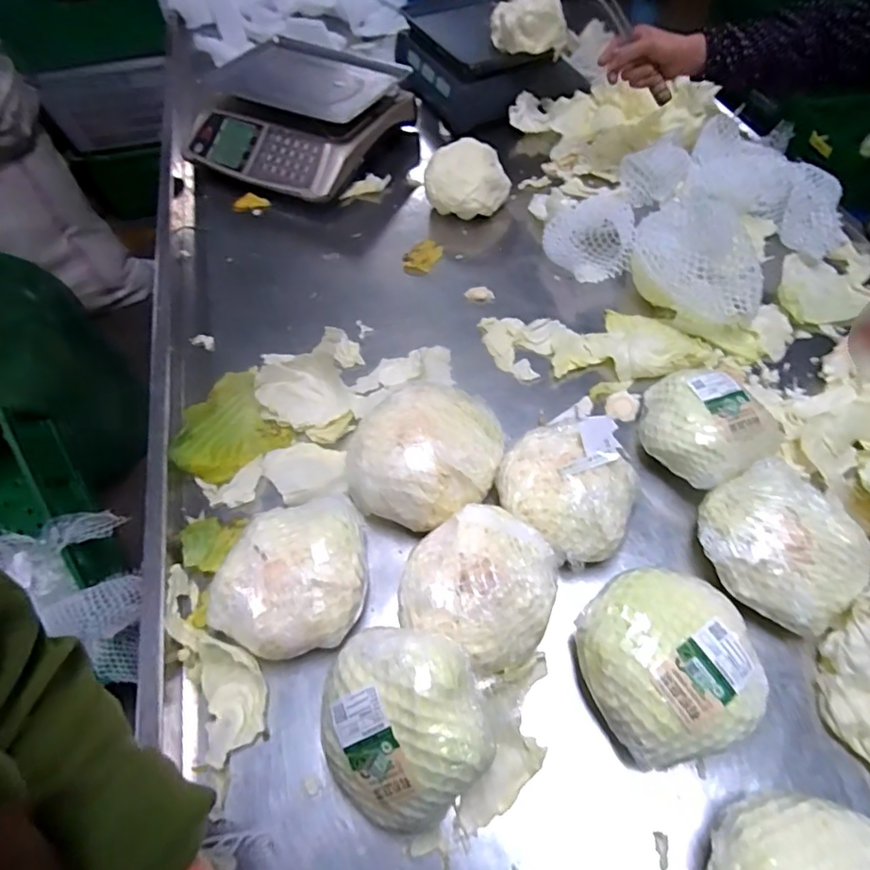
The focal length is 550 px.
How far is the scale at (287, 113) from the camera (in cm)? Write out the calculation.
Opposite edges: (206, 81), (412, 124)
Actual size ≈ 41.4 cm
Size in pixels = √((412 − 206)² + (124 − 81)²) = 210 px
Depth = focal length × actual size / size in pixels = 550 × 41.4 / 210 = 108.4 cm
